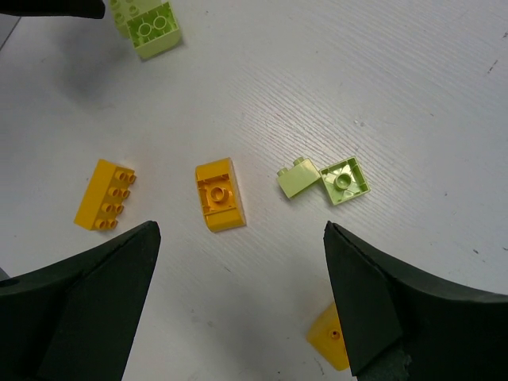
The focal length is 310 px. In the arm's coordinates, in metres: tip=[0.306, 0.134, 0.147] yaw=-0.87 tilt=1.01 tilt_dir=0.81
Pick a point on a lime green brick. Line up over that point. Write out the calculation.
Lime green brick: pixel (154, 31)
Where the gripper would land: (271, 229)
Error right in the image: about -0.111 m
Error up in the image: about 0.188 m
Image right, in the arm's axes = (cos(yaw), sin(yaw)) = (cos(-0.87), sin(-0.87)) = (0.645, -0.764)
Image up, in the arm's axes = (-sin(yaw), cos(yaw)) = (0.764, 0.645)
Move = error right * image right + error up * image up = -0.111 * (0.645, -0.764) + 0.188 * (0.764, 0.645) = (0.072, 0.206) m
New position = tip + move = (0.306, 0.134) + (0.072, 0.206) = (0.378, 0.340) m
Distance to move = sqrt(0.072^2 + 0.206^2) = 0.218 m
Lined up already (within 0.02 m)? 0.218 >= 0.02, so no
